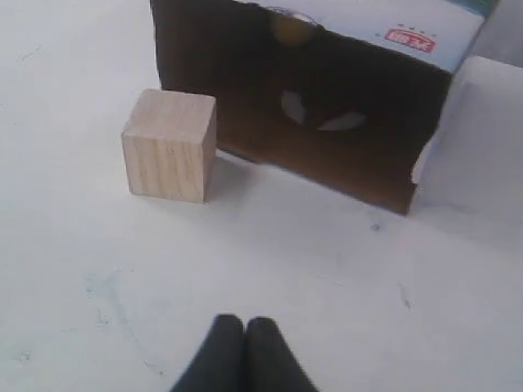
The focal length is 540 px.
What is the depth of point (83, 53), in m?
0.571
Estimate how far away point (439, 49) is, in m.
0.343
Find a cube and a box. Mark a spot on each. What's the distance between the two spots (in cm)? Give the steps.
Cube: pixel (170, 145), depth ≈ 39.0 cm
Box: pixel (356, 115), depth ≈ 50.6 cm
Difference in the image plane ≈ 16.3 cm
Depth difference = 50.6 - 39.0 = 11.6 cm
Straight-line distance = sqrt(difference in the image plane^2 + depth difference^2) = sqrt(16.3^2 + 11.6^2) = 20.0 cm
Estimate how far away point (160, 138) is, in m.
0.388
